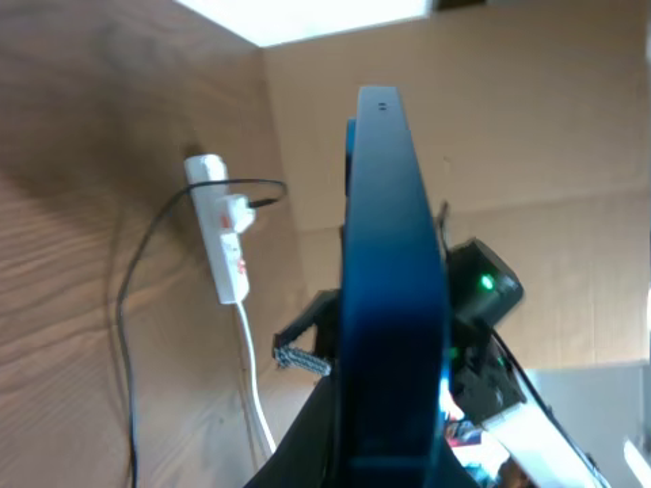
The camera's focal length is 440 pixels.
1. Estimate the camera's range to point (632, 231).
86.7 centimetres.
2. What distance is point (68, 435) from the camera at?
35.9 centimetres.
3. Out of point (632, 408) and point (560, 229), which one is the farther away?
Point (632, 408).
